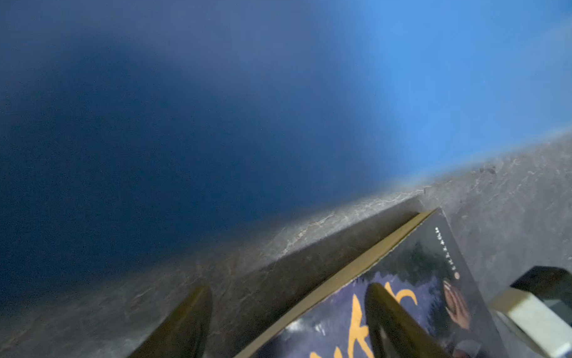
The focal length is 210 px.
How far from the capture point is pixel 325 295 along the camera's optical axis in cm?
12.9

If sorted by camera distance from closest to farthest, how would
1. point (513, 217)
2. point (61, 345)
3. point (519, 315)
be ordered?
point (61, 345), point (519, 315), point (513, 217)

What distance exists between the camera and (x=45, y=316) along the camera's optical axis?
111mm

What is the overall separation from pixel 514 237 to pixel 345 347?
239 millimetres

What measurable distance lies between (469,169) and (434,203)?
6.8 cm

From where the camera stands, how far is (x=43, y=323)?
0.111m

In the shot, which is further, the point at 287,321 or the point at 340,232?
the point at 340,232

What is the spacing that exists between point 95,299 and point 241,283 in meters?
0.081

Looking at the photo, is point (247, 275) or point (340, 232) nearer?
point (247, 275)

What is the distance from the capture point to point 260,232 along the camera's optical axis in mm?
153

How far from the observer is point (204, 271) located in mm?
137

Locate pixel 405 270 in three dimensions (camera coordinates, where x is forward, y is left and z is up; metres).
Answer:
(0.157, -0.088, -0.063)

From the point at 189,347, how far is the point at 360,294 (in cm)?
10.3

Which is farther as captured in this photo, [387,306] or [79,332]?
[79,332]

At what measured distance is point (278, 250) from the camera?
0.154 m

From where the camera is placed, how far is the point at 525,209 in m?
0.246

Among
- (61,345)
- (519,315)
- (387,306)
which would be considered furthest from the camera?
(519,315)

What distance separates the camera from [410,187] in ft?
0.662

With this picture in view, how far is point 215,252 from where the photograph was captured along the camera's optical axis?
0.141 meters

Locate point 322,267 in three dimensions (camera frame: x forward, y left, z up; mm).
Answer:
(161, -28, -63)

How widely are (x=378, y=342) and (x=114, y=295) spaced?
140mm

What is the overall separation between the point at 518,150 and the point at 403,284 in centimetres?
25.5

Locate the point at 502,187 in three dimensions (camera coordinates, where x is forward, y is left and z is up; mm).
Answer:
(242, -247, -9)
